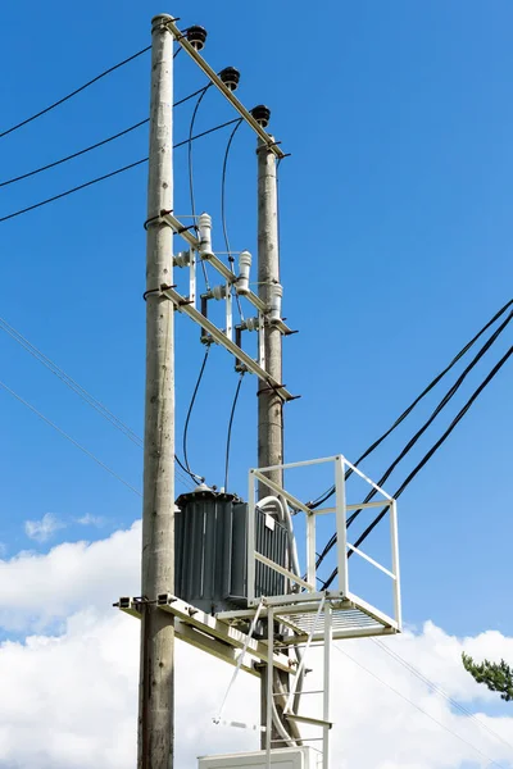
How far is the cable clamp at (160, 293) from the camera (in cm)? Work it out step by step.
Edges: (143, 294), (174, 292)
Real size ≈ 33.9 cm
Size in the image = √((174 − 143)² + (294 − 292)²) = 31 px
Focal length ≈ 1240 px
Distance = focal length × real size ÷ size in the image = 1240 × 33.9 ÷ 31 = 1356.0 cm
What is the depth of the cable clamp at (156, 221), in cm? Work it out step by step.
Edges: (144, 221), (172, 214)
Real size ≈ 32.4 cm
Size in the image = √((172 − 144)² + (221 − 214)²) = 29 px
Distance = focal length × real size ÷ size in the image = 1240 × 32.4 ÷ 29 = 1385.4 cm
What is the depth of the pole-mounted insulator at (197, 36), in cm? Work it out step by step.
Edges: (197, 25), (197, 50)
Real size ≈ 31.5 cm
Size in the image = 50 − 25 = 25 px
Distance = focal length × real size ÷ size in the image = 1240 × 31.5 ÷ 25 = 1562.4 cm
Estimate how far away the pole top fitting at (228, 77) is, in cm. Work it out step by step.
Edges: (221, 69), (236, 88)
Real size ≈ 32.2 cm
Size in the image = √((236 − 221)² + (88 − 69)²) = 24 px
Distance = focal length × real size ÷ size in the image = 1240 × 32.2 ÷ 24 = 1663.7 cm
